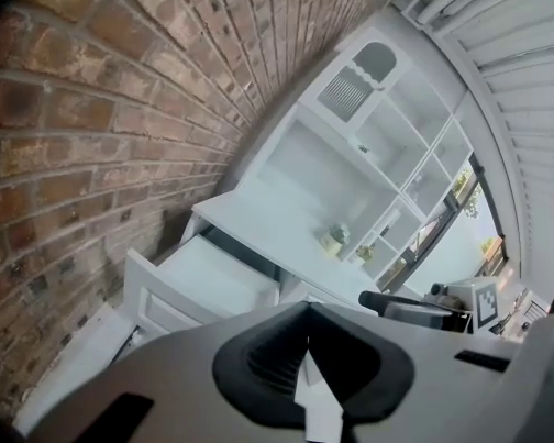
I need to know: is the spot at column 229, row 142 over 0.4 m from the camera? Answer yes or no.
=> Yes.
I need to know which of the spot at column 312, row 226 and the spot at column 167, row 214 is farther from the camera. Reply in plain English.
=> Between the spot at column 312, row 226 and the spot at column 167, row 214, the more distant from the lens is the spot at column 312, row 226.
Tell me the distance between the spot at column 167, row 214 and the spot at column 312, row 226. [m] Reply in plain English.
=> The distance separating the spot at column 167, row 214 and the spot at column 312, row 226 is roughly 0.795 m.
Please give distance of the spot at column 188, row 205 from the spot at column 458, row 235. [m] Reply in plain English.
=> Taking depth into account, the spot at column 188, row 205 and the spot at column 458, row 235 are 2.783 m apart.
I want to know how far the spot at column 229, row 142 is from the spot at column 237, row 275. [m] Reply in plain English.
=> The vector from the spot at column 229, row 142 to the spot at column 237, row 275 has a length of 0.556 m.
